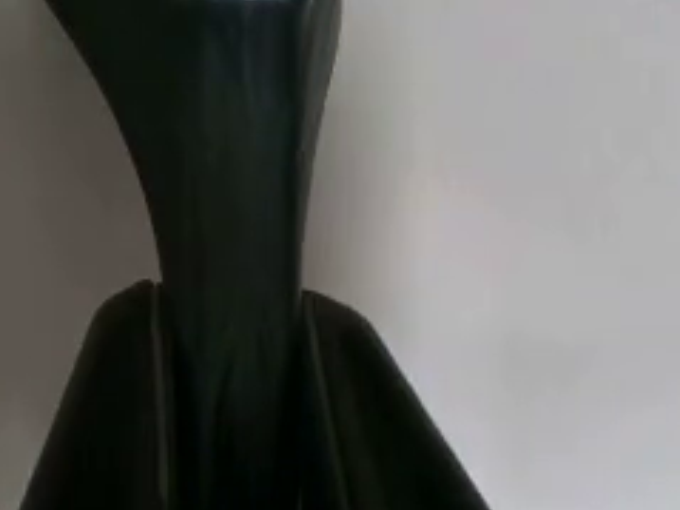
distance from camera to point (x=459, y=300)?
[1] 0.287 m [2] 0.110 m [3] 0.068 m [4] 0.178 m
[4] 0.178 m

distance from camera to point (x=18, y=109)?
[1] 0.081 m [2] 0.161 m
[2] 0.161 m

distance from camera to point (x=106, y=212)?
[1] 0.166 m [2] 0.875 m [3] 0.289 m [4] 0.502 m
[1] 0.166 m

distance from camera to point (x=542, y=482)?
[1] 0.087 m [2] 0.127 m [3] 0.269 m [4] 0.185 m
[4] 0.185 m

distance from camera to point (x=83, y=203)?
[1] 0.165 m [2] 0.266 m [3] 0.429 m [4] 0.692 m
[1] 0.165 m

distance from camera to point (x=559, y=474)?
[1] 0.186 m [2] 0.100 m
[1] 0.186 m

Please report the distance between the lens and point (x=482, y=280).
[1] 0.106 m [2] 0.178 m
[2] 0.178 m

How far is it from point (x=106, y=212) over to point (x=559, y=474)?
[1] 0.299 m [2] 0.099 m [3] 0.143 m [4] 0.207 m
[2] 0.099 m

